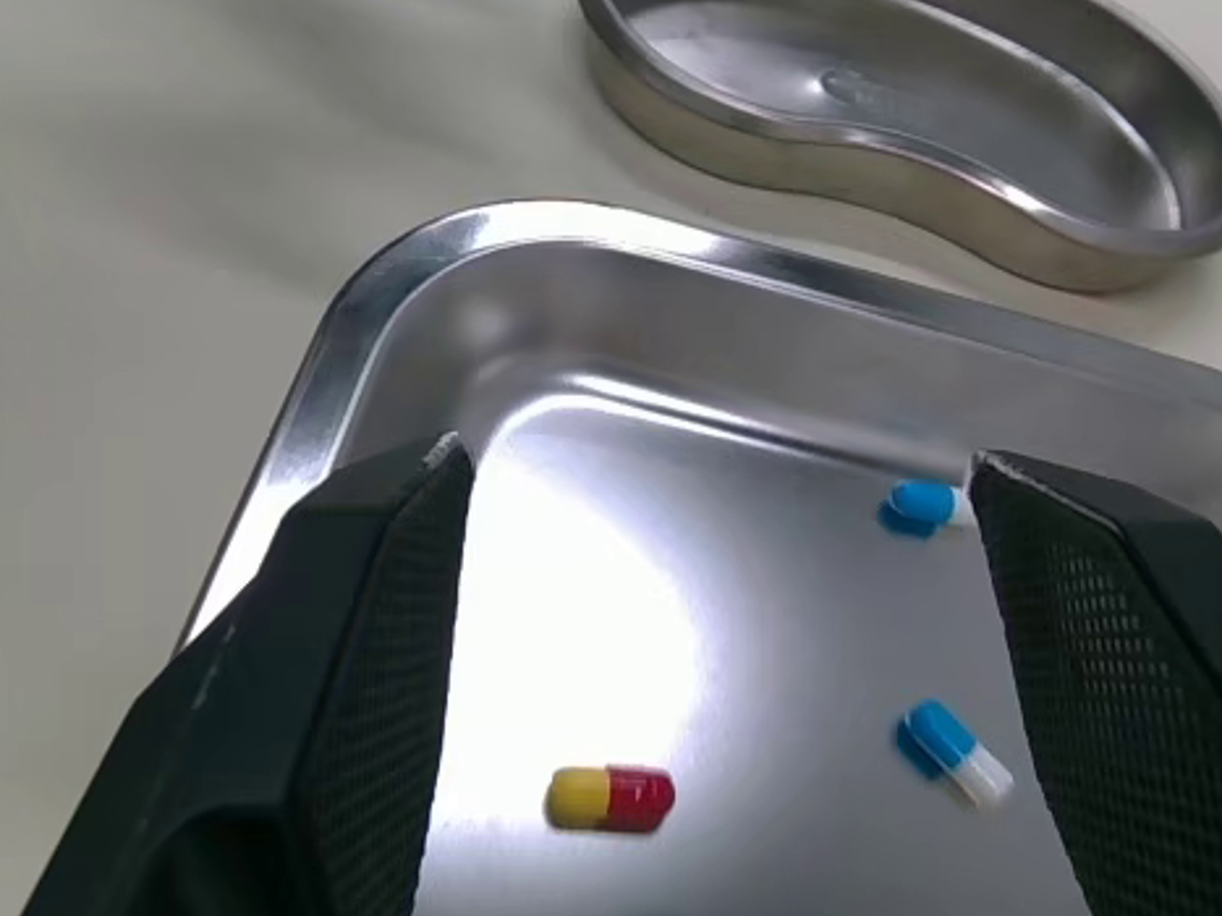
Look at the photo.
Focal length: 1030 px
Input: If you measured the red-yellow capsule @ 608,796 with a tape, what would you get along its longest side?
Output: About 1.9 cm.
Input: Give me the range from the camera to the red-yellow capsule @ 608,796.
Output: About 15.3 cm.
Input: what is distance between the red-yellow capsule @ 608,796 and the blue-white capsule @ 951,741
Output: About 6.2 cm.
